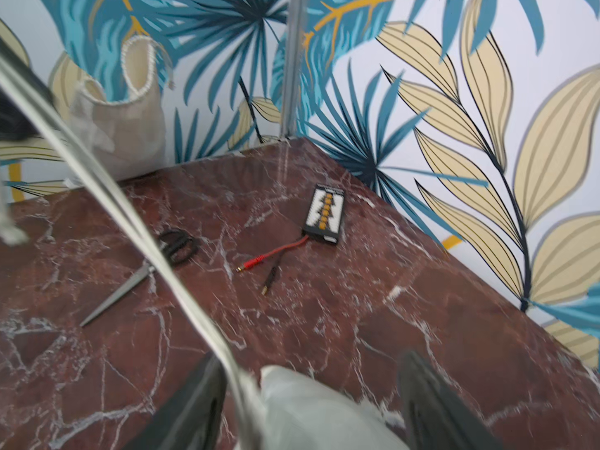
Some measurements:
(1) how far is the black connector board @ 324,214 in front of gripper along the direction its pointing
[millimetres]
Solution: About 405 mm along the axis.
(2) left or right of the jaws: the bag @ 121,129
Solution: Left, I think.
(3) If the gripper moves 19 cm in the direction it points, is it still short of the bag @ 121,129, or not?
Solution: yes
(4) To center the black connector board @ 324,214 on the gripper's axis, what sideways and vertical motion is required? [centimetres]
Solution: You'd move 2.1 cm to the right and 16.5 cm down.
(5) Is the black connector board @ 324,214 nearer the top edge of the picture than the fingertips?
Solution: Yes.
